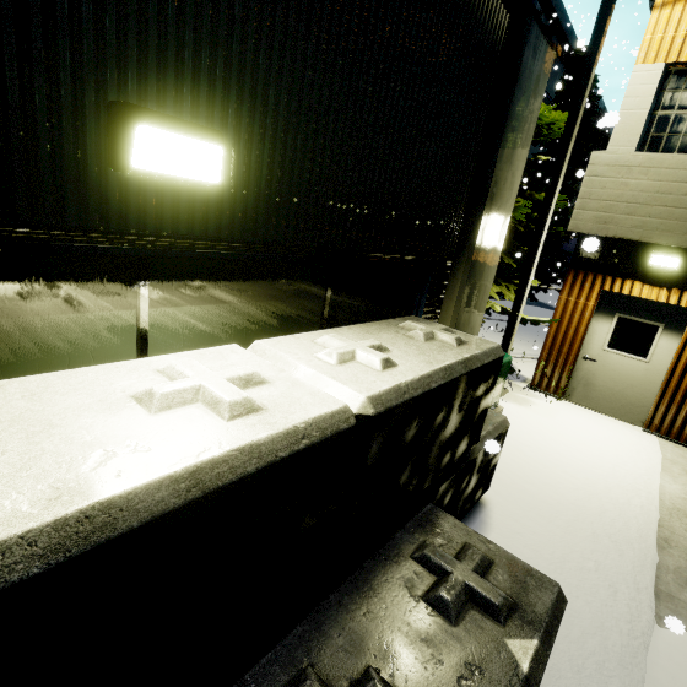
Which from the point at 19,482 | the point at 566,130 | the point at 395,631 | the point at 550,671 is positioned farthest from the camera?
the point at 566,130

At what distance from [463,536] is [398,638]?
85 cm

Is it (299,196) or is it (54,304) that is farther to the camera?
(299,196)

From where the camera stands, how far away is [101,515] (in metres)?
1.03

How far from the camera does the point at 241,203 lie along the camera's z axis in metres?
2.34

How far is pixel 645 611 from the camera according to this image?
11.3 ft

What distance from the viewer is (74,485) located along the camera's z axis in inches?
42.6

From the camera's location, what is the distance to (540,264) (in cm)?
2187

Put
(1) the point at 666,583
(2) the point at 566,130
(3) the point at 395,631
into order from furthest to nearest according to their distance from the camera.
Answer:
(2) the point at 566,130
(1) the point at 666,583
(3) the point at 395,631

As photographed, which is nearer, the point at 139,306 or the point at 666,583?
the point at 139,306

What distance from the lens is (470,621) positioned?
195 centimetres

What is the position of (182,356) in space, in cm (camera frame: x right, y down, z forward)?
(-80, 6, 200)

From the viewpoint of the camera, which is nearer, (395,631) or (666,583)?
(395,631)

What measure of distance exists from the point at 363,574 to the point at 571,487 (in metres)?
4.22

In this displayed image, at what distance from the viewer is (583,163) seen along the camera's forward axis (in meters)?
20.7

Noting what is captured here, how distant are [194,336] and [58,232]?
0.96m

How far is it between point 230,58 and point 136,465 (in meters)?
2.01

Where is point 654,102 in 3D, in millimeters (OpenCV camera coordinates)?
(5637, -4367, 6859)

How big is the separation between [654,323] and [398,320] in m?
6.73

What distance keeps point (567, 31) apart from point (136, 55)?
30530 millimetres

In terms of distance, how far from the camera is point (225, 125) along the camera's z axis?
6.96 ft

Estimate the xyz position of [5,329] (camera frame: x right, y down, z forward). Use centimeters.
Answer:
(-151, -6, 182)

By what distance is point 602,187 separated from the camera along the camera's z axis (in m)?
7.34
